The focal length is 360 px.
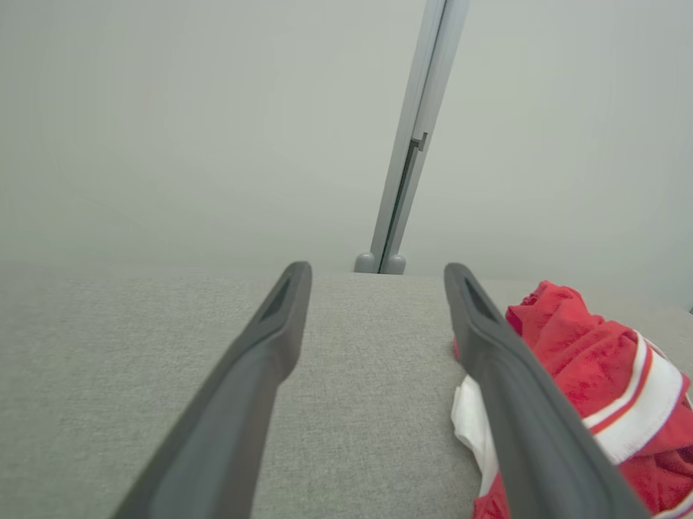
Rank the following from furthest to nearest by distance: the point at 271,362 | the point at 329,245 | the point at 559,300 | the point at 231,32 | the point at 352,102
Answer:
1. the point at 329,245
2. the point at 352,102
3. the point at 231,32
4. the point at 559,300
5. the point at 271,362

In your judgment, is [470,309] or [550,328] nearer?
[470,309]

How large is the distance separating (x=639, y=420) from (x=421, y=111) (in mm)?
577

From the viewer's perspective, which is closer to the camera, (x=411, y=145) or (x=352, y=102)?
(x=352, y=102)

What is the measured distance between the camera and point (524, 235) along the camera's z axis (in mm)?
774

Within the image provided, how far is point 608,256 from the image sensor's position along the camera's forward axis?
0.832 m

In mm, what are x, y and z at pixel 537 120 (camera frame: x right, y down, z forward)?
(371, -273, 639)

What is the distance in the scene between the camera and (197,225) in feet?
2.237

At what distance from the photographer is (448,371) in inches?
11.85

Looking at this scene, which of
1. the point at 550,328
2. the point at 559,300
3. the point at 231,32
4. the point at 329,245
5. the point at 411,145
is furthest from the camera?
the point at 329,245

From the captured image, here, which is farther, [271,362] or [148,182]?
[148,182]

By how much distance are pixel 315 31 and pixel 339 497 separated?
596 millimetres

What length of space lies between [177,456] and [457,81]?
0.675m

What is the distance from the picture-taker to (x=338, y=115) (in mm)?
606

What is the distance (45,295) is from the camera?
335 millimetres

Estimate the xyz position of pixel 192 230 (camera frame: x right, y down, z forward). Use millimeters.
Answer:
(-282, -54, 685)

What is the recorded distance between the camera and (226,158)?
625 mm

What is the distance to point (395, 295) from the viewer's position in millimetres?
408

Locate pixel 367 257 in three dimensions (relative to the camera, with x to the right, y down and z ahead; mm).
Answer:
(45, -4, 754)

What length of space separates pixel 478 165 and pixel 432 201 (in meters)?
0.117

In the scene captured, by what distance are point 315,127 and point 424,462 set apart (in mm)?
537

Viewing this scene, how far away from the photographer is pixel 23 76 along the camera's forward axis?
534mm

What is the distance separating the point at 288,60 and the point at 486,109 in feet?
1.177
